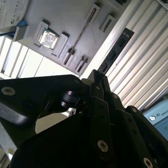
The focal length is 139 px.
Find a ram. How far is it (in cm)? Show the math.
Position in the image: (118, 49)
Endpoints: (101, 72), (129, 30)
Span in pixels = √((129 − 101)² + (72 − 30)²) = 50 px
Physical span ≈ 5.2 cm
Depth = focal length × physical span / span in pixels = 139 × 5.2 / 50 = 14.5 cm
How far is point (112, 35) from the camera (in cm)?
31.2
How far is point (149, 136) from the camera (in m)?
0.10
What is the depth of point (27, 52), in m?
0.33
